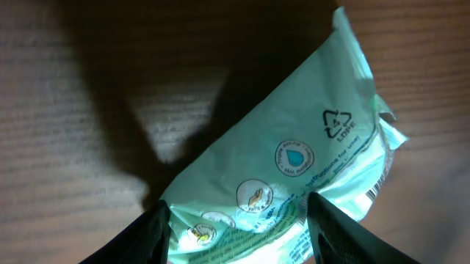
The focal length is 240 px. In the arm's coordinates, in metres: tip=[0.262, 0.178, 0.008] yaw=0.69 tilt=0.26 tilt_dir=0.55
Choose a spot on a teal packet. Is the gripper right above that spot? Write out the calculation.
Teal packet: at (312, 143)
Spot straight below the gripper: (230, 213)
Error right in the image ≈ 0.032 m
Error up in the image ≈ 0.028 m
Image right, in the arm's axes = (cos(yaw), sin(yaw)) = (cos(0.69), sin(0.69)) = (0.771, 0.637)
Image up, in the arm's axes = (-sin(yaw), cos(yaw)) = (-0.637, 0.771)
Move = error right × image right + error up × image up = 0.032 × (0.771, 0.637) + 0.028 × (-0.637, 0.771) = (0.007, 0.042) m
Target = tip + move = (0.262, 0.178) + (0.007, 0.042) = (0.269, 0.220) m
Length of the move = √(0.007² + 0.042²) = 0.043 m
Lined up (within 0.02 m)? 0.043 ≥ 0.02, so no
